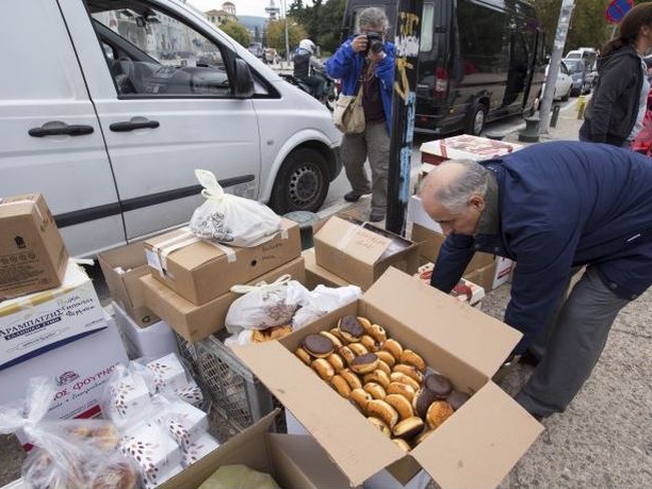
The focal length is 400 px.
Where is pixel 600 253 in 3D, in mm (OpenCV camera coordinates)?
(1129, 35, 1568)

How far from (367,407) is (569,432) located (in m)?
1.20

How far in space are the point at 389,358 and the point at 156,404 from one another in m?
1.02

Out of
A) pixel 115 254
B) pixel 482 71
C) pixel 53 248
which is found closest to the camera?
pixel 53 248

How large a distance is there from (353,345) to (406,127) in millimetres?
1518

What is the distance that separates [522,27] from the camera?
7.77 metres

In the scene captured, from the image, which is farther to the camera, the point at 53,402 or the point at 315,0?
the point at 315,0

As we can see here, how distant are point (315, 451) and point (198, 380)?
1.02m

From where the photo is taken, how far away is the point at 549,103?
7707 millimetres

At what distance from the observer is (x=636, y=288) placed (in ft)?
5.08

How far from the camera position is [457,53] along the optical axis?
231 inches

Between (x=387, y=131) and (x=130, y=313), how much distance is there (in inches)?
104

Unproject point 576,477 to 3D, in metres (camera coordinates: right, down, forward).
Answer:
(1.11, 1.03, 1.69)

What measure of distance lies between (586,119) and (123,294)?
140 inches

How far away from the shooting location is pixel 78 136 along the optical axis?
2337 millimetres

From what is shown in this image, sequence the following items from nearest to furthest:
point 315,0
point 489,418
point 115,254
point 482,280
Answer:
point 489,418 < point 115,254 < point 482,280 < point 315,0

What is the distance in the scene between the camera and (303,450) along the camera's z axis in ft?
4.49

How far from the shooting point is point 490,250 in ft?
5.42

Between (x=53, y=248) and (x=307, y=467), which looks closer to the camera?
(x=307, y=467)

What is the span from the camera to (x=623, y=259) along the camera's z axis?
5.12 ft

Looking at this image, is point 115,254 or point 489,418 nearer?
point 489,418

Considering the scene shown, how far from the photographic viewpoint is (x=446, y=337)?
1546 mm

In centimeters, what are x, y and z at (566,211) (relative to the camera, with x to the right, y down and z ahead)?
(84, -12, 135)
